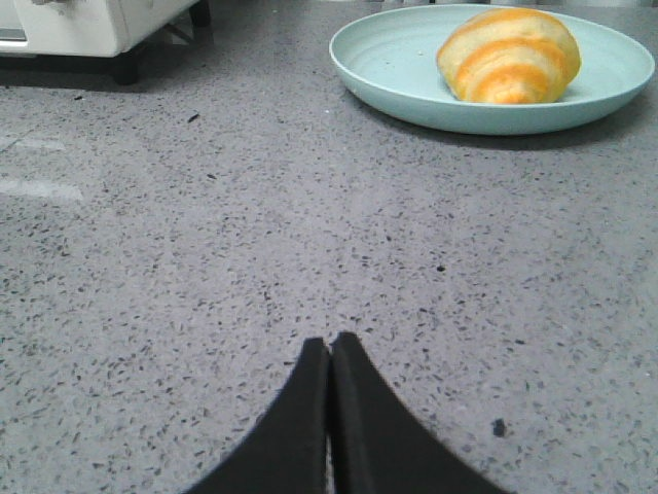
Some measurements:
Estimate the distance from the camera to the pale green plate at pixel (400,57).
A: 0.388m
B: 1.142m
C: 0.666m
A
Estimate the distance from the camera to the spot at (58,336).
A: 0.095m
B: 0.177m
B
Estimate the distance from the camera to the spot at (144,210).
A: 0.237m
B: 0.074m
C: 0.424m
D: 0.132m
A
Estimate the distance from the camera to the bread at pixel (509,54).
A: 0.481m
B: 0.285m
B
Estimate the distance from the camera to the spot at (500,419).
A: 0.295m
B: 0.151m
B
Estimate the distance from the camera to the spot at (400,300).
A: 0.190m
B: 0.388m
A
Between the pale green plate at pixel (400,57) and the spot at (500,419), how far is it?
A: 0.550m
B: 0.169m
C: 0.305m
C
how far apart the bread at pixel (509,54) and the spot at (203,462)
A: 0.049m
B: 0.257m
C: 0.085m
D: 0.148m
B
